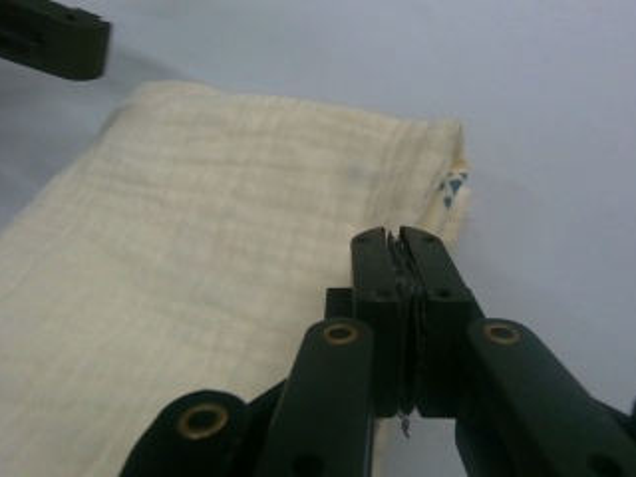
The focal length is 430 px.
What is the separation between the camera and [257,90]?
212mm

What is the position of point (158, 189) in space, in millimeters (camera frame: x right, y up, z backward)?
(-61, 19, -171)

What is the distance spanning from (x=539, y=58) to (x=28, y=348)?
0.801ft

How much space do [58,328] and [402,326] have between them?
117mm

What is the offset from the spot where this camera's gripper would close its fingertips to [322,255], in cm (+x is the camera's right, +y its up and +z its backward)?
(-1.7, 0.1, -2.2)

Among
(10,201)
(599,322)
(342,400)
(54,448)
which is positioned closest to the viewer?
(342,400)

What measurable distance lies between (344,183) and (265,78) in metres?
0.100

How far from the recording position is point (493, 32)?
0.220 meters

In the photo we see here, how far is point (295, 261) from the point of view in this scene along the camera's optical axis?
13.4 cm

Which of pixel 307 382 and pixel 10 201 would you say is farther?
pixel 10 201

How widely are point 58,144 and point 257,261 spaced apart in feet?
0.420

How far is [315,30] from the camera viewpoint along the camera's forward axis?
23.3 centimetres

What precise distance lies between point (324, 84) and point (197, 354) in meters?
0.143

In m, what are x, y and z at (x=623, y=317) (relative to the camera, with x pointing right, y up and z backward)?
(0.106, -0.027, -0.140)

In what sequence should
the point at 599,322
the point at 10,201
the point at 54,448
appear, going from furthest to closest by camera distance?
the point at 10,201 > the point at 599,322 > the point at 54,448

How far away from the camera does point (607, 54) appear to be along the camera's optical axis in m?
0.204

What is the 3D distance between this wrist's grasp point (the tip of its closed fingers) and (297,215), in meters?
0.044

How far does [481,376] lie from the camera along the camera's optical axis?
6.1 cm

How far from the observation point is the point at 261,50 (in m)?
0.228

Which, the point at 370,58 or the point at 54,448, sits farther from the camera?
the point at 370,58

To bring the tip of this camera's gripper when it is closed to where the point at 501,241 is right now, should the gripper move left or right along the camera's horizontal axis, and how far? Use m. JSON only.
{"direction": "right", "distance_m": 0.052}

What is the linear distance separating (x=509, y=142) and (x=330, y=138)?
85mm

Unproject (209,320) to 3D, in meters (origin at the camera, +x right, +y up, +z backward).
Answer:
(-0.032, -0.024, -0.131)

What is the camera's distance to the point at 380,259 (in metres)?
0.089

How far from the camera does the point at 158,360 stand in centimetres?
12.8

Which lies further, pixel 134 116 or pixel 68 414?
pixel 134 116

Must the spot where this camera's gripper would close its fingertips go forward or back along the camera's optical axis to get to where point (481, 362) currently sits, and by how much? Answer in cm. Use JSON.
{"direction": "back", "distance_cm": 4.9}
